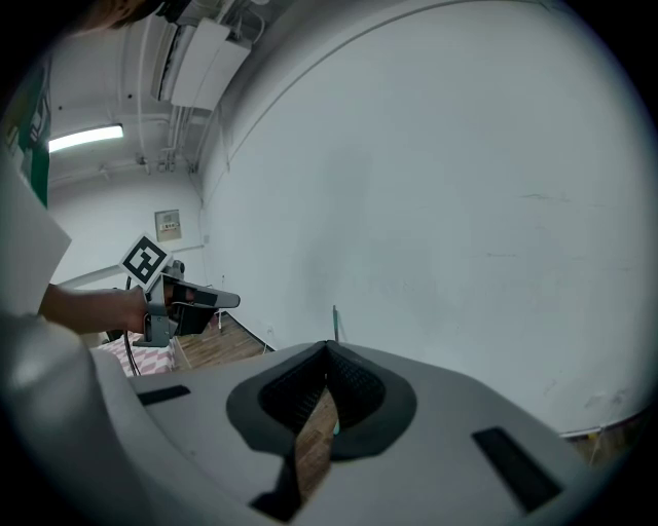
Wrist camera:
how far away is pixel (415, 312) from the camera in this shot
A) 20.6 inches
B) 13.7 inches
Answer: A) 20.6 inches
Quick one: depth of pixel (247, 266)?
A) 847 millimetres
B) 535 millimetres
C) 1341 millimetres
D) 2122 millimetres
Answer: C) 1341 millimetres
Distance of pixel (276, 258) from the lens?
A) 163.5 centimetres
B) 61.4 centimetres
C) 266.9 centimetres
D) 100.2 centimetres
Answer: D) 100.2 centimetres
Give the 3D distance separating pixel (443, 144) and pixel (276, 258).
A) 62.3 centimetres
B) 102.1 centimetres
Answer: B) 102.1 centimetres
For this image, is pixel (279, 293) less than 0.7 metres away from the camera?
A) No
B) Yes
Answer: A) No
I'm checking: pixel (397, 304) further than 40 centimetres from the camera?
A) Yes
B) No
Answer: A) Yes
